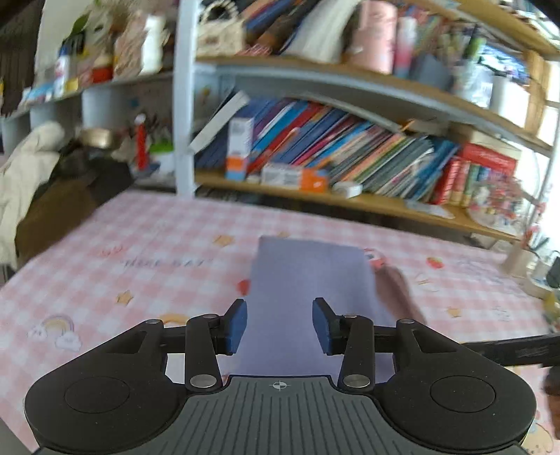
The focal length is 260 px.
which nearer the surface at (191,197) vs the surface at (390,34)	the surface at (390,34)
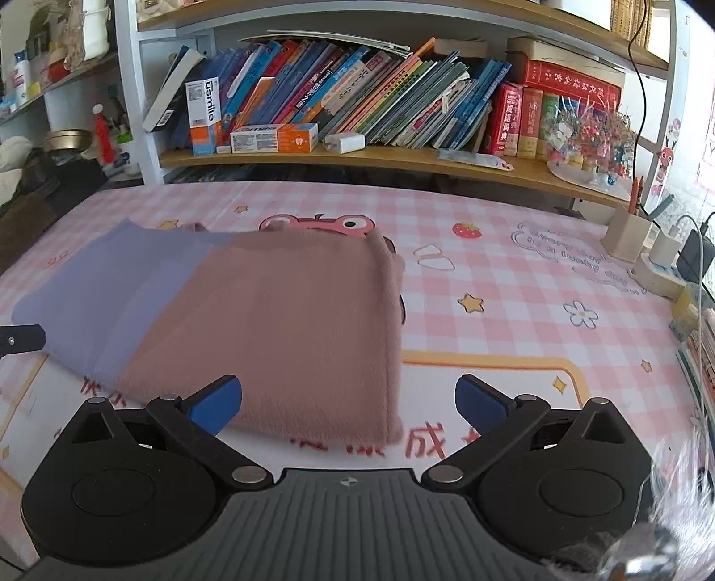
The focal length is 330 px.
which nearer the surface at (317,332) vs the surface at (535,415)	the surface at (535,415)
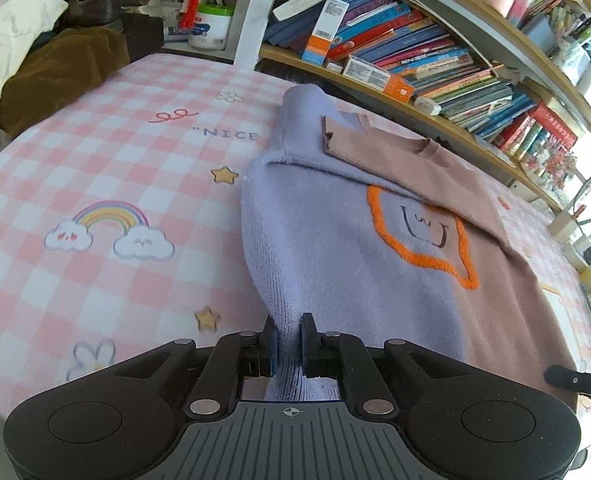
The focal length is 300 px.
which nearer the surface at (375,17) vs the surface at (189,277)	the surface at (189,277)
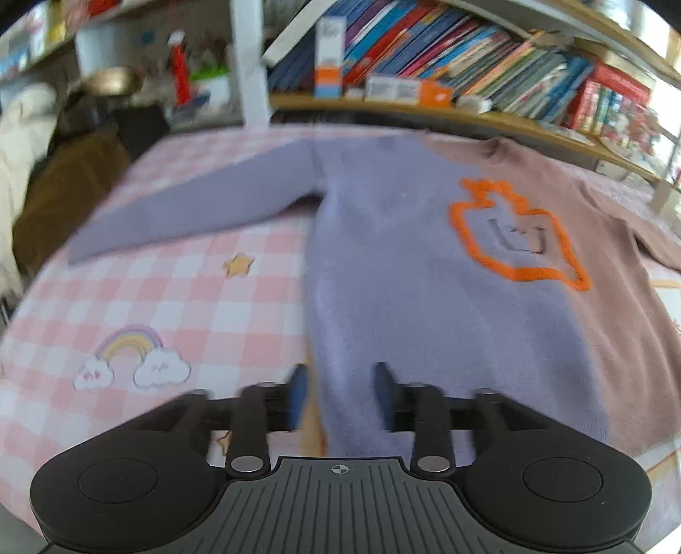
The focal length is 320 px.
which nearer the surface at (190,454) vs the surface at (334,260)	the surface at (190,454)
